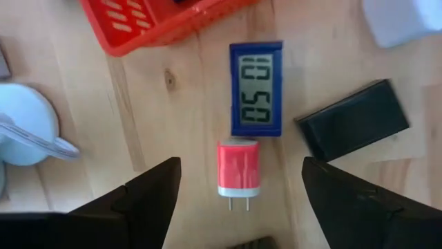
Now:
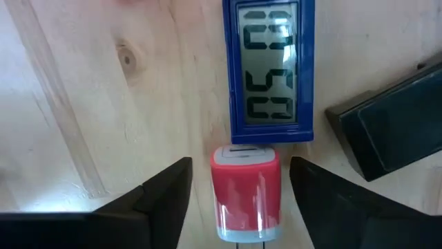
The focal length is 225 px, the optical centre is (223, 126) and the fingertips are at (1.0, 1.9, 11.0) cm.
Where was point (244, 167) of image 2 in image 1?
[237, 147]
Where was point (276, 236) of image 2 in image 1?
[257, 194]
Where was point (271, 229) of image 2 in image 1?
[253, 189]
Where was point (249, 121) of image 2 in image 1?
[243, 122]
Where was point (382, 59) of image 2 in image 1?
[329, 89]
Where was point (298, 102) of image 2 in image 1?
[272, 112]
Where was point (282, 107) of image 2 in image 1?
[263, 114]
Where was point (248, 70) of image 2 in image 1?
[243, 91]
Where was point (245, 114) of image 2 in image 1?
[240, 117]
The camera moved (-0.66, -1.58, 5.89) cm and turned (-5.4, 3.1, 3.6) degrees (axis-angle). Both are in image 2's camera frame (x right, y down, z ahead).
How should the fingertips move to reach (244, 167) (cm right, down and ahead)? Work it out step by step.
Match in image 1: (237, 147)
Lens distortion: small
With the camera's turn undone = (237, 147) rotated by (5.4, -3.1, -3.6) degrees = (225, 125)
Parallax in y = 125 - 167 = -42 px
Pixels from centre = 125 - 126 = -1 px
Depth = (focal length * move down - pixels from centre * move ahead) / parallax = (225 * (-1.58) - (-1) * 5.89) / (-42) = (-355.5 - (-5.89)) / (-42) = -349.61 / (-42) = 8.3 cm
Right of the camera = (x - centre x) * depth / focal length = (244 - 223) * 8.3 / 225 = 0.8 cm
Down from the camera = (y - centre y) * depth / focal length = (167 - 126) * 8.3 / 225 = 1.5 cm
Offset = (right, down, depth) - fingertips = (0.8, 1.5, 8.3) - (1.0, 1.9, 11.0) = (-0.2, -0.4, -2.7) cm
Would the fingertips close on that exact spot? maybe
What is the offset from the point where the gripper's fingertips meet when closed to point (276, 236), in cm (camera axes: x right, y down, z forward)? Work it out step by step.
Match in image 1: (257, 194)
Lens distortion: small
With the camera's turn undone = (257, 194) rotated by (5.4, -3.1, -3.6) degrees = (247, 169)
Parallax in y = 169 - 236 = -67 px
Pixels from centre = 169 - 126 = 43 px
Depth = (focal length * move down - pixels from centre * move ahead) / parallax = (225 * (-1.58) - 43 * 5.89) / (-67) = (-355.5 - 253.27) / (-67) = -608.77 / (-67) = 9.1 cm
Right of the camera = (x - centre x) * depth / focal length = (276 - 223) * 9.1 / 225 = 2.1 cm
Down from the camera = (y - centre y) * depth / focal length = (236 - 126) * 9.1 / 225 = 4.4 cm
Offset = (right, down, depth) - fingertips = (2.1, 4.4, 9.1) - (1.0, 1.9, 11.0) = (1.1, 2.5, -1.9) cm
Would the fingertips close on that exact spot? no
